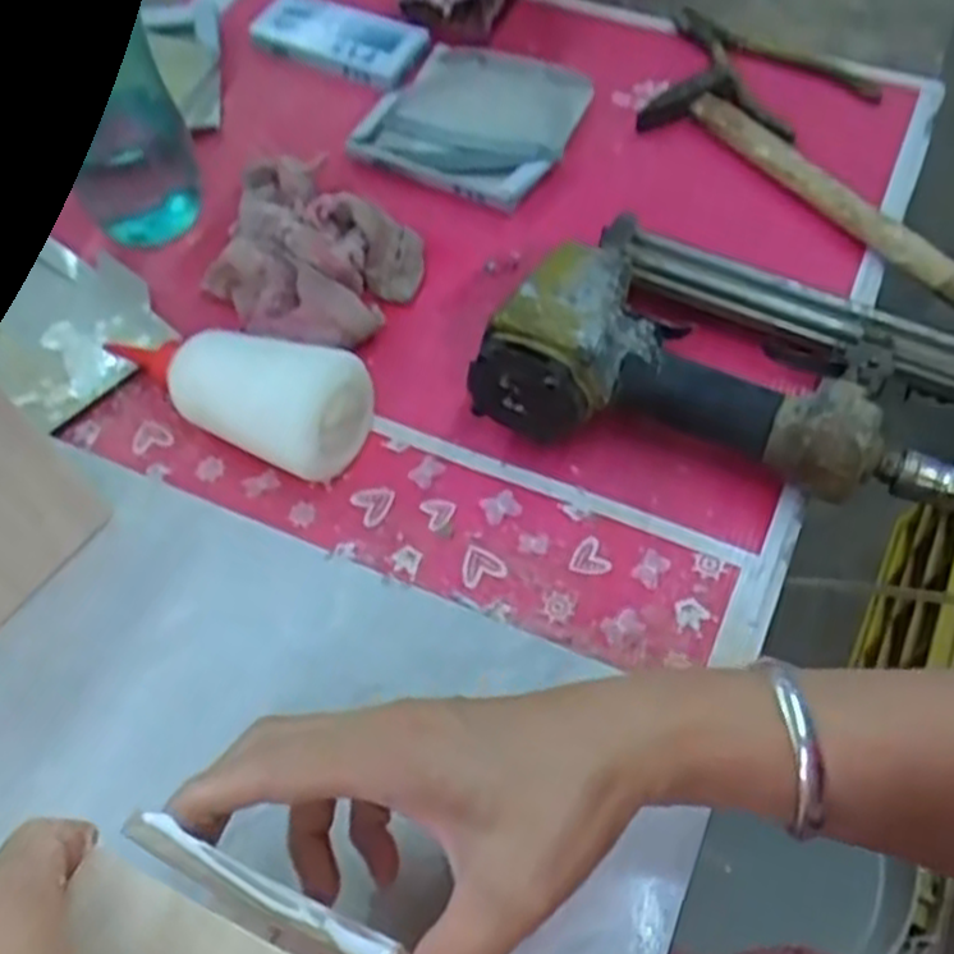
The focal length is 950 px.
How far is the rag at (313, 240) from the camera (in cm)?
56.3
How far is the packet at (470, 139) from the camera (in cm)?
63.1
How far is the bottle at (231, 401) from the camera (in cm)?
49.5
